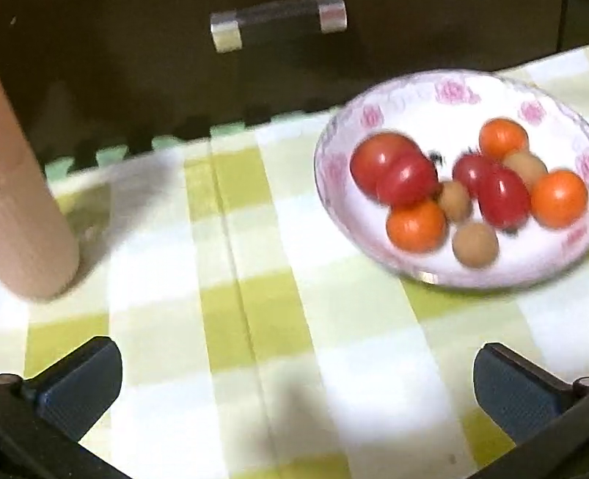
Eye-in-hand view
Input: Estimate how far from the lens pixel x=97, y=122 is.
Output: 39.1 cm
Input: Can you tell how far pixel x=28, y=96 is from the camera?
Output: 36.4 cm
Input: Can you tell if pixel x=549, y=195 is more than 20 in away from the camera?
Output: no
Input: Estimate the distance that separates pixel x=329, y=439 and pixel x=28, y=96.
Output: 31.6 cm
